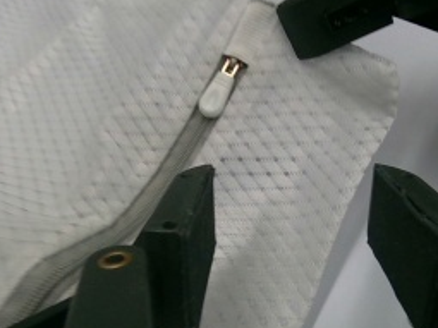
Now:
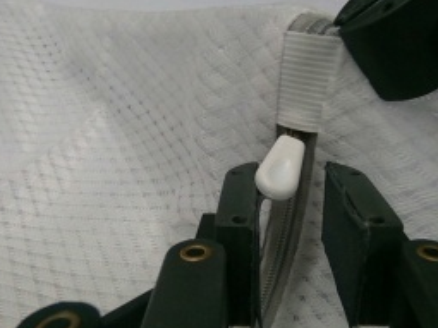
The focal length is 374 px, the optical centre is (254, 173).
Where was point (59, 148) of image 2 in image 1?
[23, 87]
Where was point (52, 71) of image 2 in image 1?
[28, 25]
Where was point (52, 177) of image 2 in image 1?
[13, 109]
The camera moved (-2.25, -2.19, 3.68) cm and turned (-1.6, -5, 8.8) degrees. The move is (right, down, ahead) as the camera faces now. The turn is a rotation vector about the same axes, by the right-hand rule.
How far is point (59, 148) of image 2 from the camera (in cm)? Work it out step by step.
In image 1: (23, 87)
Lens distortion: small
Without the rotation = (23, 87) rotated by (1.6, 5, -8.8) degrees = (54, 113)
Shift in y = 113 - 148 = -35 px
Pixels from centre = 113 - 173 = -60 px
Depth = (focal length * move down - pixels from centre * move ahead) / shift = (374 * (-2.19) - (-60) * 3.68) / (-35) = (-819.06 - (-220.8)) / (-35) = -598.26 / (-35) = 17.1 cm
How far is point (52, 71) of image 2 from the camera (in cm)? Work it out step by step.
In image 1: (28, 25)
Lens distortion: small
Without the rotation = (28, 25) rotated by (1.6, 5, -8.8) degrees = (49, 53)
Shift in y = 53 - 71 = -18 px
Pixels from centre = 53 - 173 = -120 px
Depth = (focal length * move down - pixels from centre * move ahead) / shift = (374 * (-2.19) - (-120) * 3.68) / (-18) = (-819.06 - (-441.6)) / (-18) = -377.46 / (-18) = 21.0 cm
